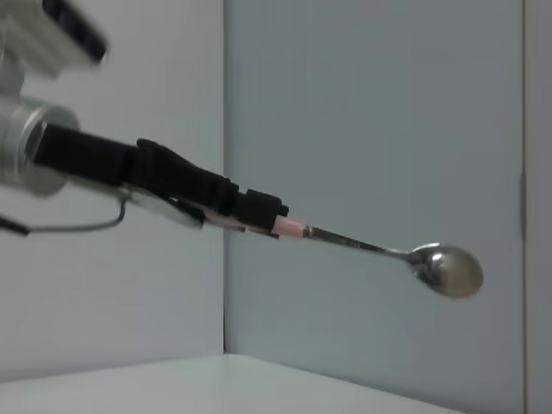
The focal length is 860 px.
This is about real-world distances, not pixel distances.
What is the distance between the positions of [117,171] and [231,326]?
1.770 feet

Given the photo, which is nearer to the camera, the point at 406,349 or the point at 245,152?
the point at 406,349

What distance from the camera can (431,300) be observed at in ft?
2.512

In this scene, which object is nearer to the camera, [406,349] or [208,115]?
[406,349]

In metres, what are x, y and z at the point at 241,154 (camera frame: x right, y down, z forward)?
(-0.040, -0.060, 0.977)

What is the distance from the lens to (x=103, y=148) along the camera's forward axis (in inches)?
19.27

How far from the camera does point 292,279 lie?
35.98 inches

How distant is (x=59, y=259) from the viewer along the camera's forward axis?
0.877 metres

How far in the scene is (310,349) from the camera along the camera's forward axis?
89.2 cm

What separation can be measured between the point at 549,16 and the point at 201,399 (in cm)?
43.0

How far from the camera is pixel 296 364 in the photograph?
91.0 centimetres

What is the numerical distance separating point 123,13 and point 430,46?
34.3 cm

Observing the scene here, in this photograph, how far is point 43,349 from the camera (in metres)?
0.868

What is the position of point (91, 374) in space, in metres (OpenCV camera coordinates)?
(-0.188, 0.171, 0.870)

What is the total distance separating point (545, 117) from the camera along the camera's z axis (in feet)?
2.210

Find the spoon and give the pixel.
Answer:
(386, 251)

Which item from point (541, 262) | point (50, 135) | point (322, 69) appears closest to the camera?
point (50, 135)

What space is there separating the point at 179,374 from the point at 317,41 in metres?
0.366
